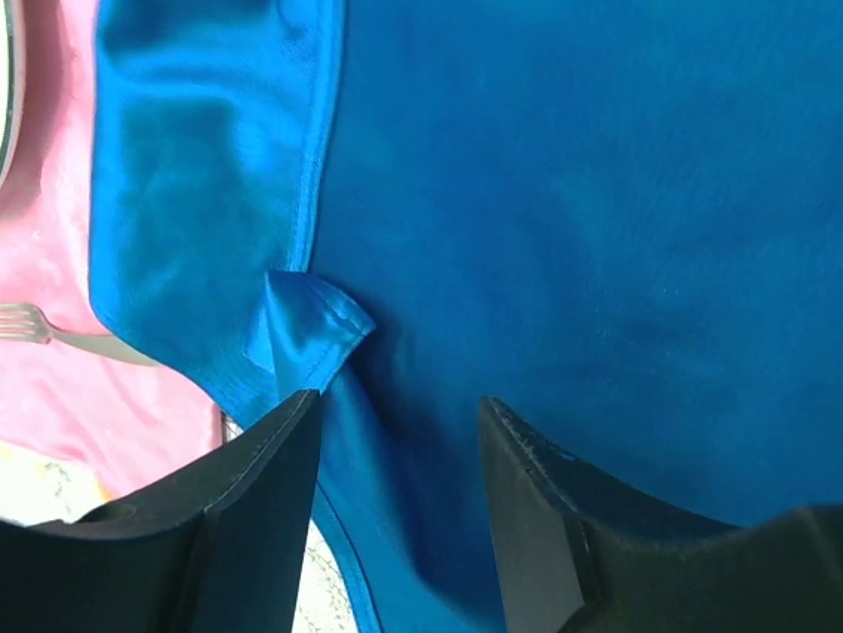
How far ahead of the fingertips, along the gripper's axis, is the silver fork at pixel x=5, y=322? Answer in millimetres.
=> around 132 mm
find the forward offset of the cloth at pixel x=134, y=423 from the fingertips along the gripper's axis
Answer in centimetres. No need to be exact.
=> around 6 cm
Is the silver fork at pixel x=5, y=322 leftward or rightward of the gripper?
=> left
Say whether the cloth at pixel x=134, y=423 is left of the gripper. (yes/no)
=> yes
